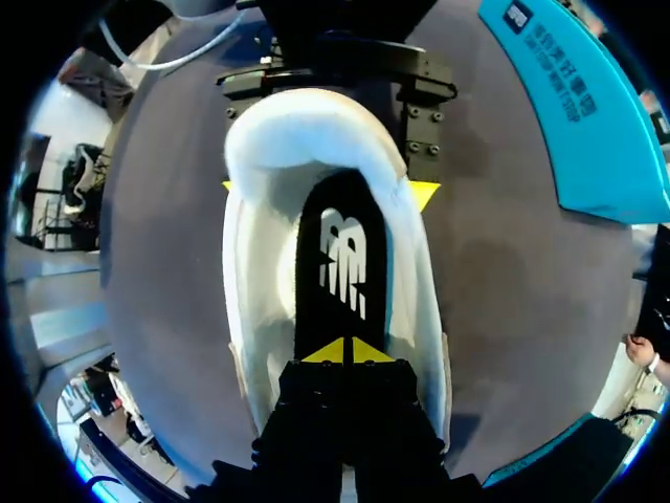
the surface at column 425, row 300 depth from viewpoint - 9 cm
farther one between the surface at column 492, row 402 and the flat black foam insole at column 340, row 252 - The surface at column 492, row 402
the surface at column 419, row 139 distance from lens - 10 cm
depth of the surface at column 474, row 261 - 16 cm
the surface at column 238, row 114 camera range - 9 cm
